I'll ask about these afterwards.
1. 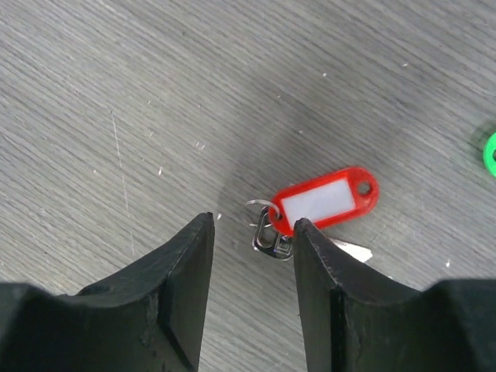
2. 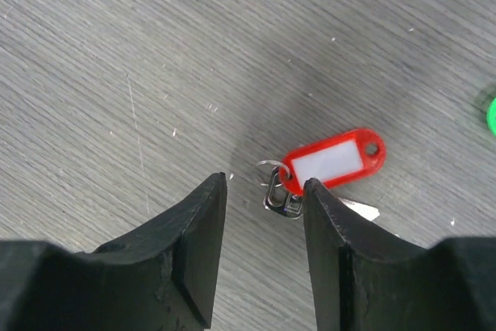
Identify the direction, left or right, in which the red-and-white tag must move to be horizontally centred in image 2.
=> Left
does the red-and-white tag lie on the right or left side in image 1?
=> Right
